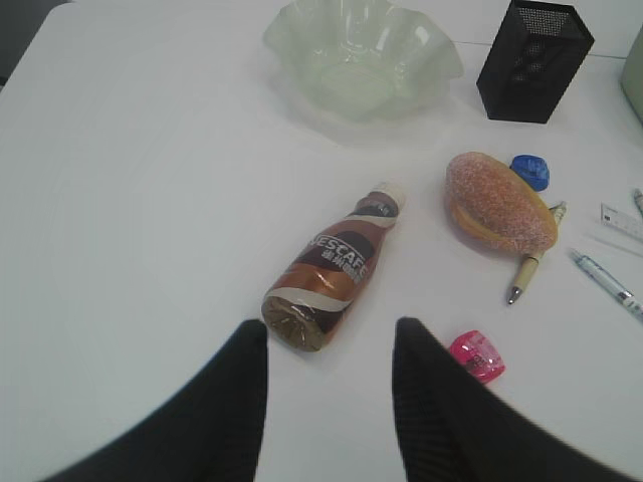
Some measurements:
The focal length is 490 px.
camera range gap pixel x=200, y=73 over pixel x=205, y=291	17.5 cm
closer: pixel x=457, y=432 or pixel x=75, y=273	pixel x=457, y=432
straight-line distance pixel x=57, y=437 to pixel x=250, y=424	28.4 cm
